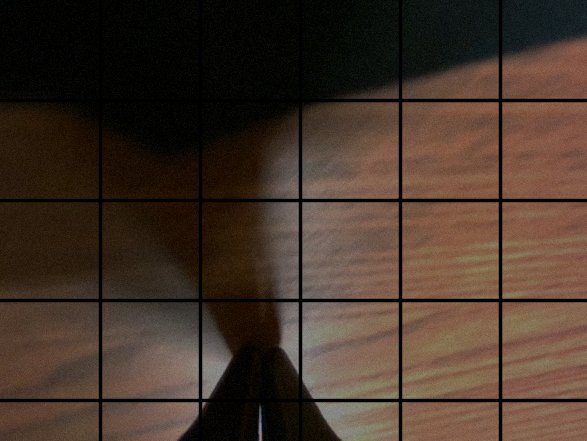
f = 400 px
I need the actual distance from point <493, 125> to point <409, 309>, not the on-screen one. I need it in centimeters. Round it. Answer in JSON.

{"answer_cm": 5}

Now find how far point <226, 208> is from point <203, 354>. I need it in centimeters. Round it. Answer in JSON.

{"answer_cm": 4}

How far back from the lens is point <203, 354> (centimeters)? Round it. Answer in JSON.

{"answer_cm": 9}

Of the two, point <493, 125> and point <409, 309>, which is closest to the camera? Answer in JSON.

{"answer": "point <493, 125>"}

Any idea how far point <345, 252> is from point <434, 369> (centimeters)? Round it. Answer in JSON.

{"answer_cm": 6}

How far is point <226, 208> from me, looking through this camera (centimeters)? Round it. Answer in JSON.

{"answer_cm": 7}

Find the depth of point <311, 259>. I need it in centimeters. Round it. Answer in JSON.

{"answer_cm": 8}

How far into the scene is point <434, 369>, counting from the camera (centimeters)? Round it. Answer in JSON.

{"answer_cm": 11}

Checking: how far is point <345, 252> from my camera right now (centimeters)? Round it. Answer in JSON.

{"answer_cm": 8}

